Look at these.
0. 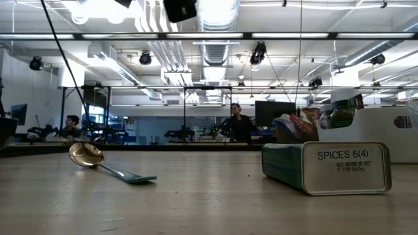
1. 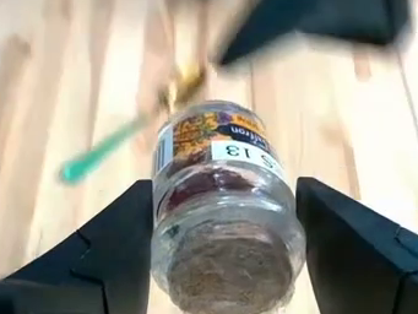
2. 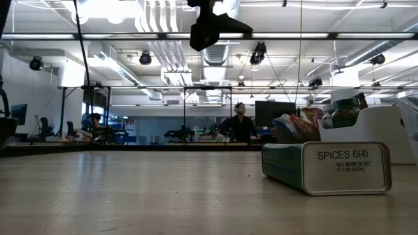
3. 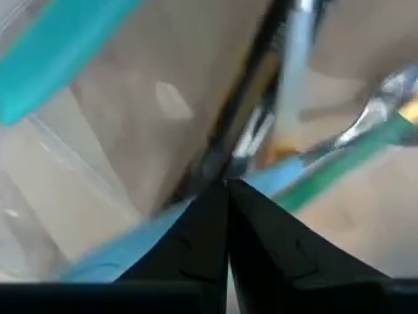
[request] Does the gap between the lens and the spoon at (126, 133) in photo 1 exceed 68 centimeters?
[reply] no
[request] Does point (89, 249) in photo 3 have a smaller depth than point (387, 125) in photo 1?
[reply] yes
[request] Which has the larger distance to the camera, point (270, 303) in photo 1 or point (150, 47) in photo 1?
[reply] point (150, 47) in photo 1
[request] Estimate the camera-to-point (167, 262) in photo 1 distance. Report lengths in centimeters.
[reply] roughly 9.3 centimeters
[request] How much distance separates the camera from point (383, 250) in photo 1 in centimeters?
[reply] roughly 7.1 centimeters
